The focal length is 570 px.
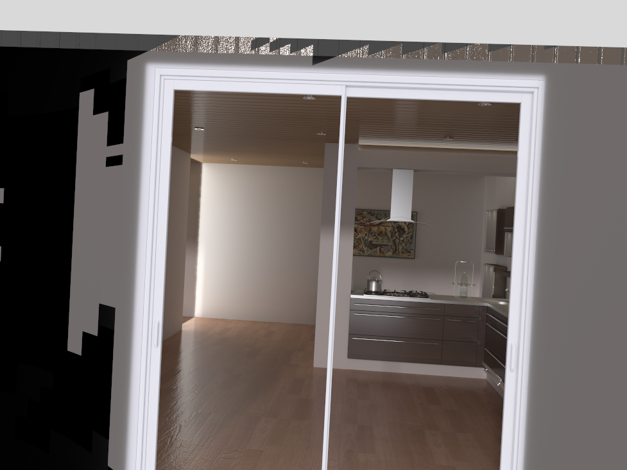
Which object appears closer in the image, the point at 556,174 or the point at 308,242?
the point at 556,174

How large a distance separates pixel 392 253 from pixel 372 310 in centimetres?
308

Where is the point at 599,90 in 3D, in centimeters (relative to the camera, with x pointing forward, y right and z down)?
(325, 164, -83)

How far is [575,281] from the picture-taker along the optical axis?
3275 mm

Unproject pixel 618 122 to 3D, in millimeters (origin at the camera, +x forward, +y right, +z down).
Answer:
(3248, 1742, -644)

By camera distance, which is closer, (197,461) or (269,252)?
(197,461)

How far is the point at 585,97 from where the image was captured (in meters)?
3.26

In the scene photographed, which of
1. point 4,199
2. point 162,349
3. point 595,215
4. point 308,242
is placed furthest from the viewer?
point 308,242

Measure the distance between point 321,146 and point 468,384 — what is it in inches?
131

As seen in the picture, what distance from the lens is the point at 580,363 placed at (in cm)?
328

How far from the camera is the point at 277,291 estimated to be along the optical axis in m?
9.84

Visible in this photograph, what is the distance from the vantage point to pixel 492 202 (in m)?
8.97

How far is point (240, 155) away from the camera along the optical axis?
855cm

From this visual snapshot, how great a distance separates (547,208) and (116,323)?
8.70 ft

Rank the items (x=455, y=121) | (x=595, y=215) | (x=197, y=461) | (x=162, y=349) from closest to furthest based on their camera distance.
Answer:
(x=595, y=215), (x=197, y=461), (x=455, y=121), (x=162, y=349)

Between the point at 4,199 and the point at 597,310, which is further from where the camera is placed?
the point at 4,199

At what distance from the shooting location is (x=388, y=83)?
336cm

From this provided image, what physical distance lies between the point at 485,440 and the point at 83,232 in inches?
138

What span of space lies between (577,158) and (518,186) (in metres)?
0.35

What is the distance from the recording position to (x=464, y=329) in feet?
21.8

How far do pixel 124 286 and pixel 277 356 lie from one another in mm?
4105

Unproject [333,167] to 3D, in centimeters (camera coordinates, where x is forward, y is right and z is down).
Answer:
(682, 24, -81)

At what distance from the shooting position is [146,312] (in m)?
3.46
